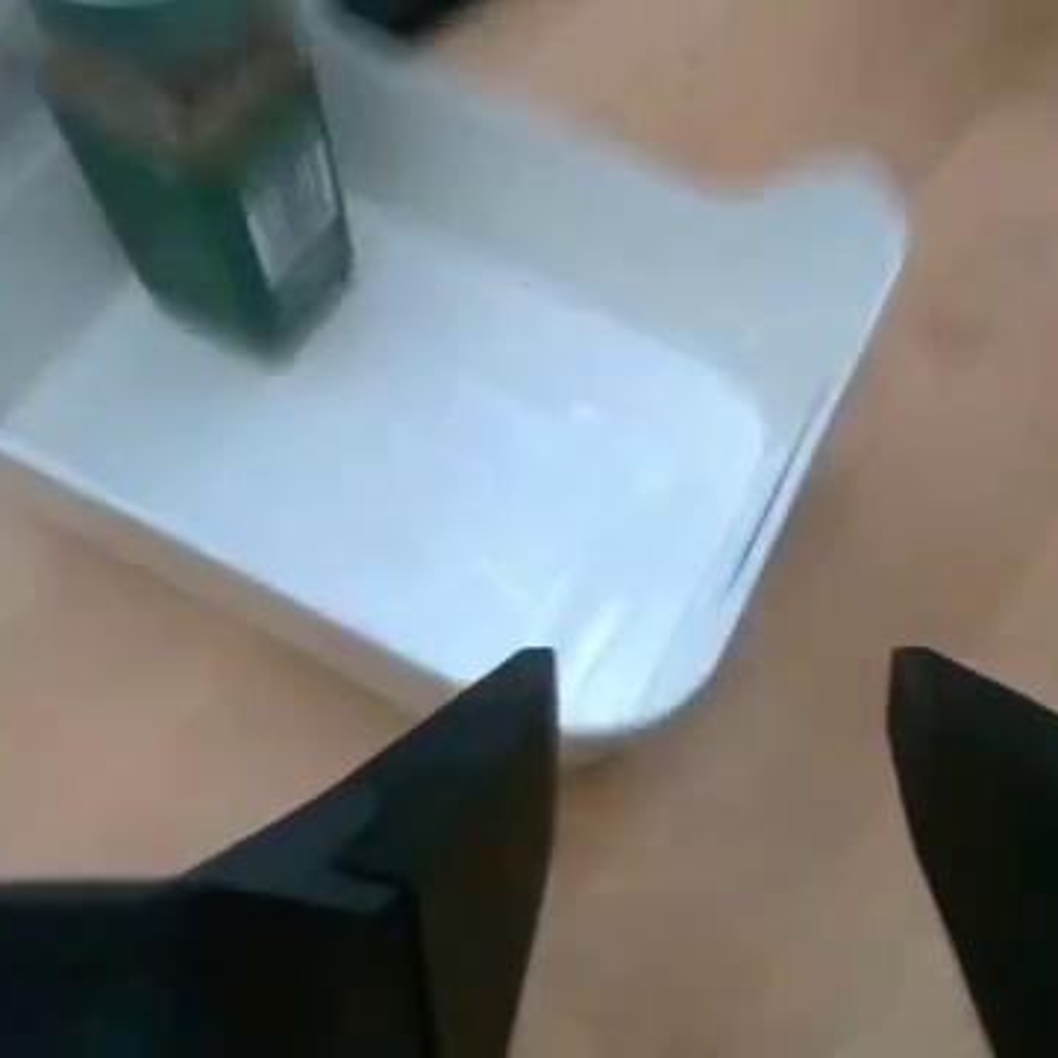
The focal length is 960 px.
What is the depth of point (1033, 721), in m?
0.084
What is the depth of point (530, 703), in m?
0.088
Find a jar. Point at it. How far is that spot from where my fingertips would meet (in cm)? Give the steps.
Where the fingertips would meet: pixel (718, 705), depth: about 11.0 cm
Jar: pixel (198, 148), depth: about 19.5 cm
Ahead = object depth - fingertip depth = 19.5 - 11.0 = 8.5 cm
Right of the fingertips: about -9.9 cm
Down from the fingertips: about -9.9 cm
Total distance = sqrt(ahead^2 + right^2 + down^2) = sqrt(8.5^2 + (-9.9)^2 + (-9.9)^2) = 16.4 cm
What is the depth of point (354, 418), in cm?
25.1
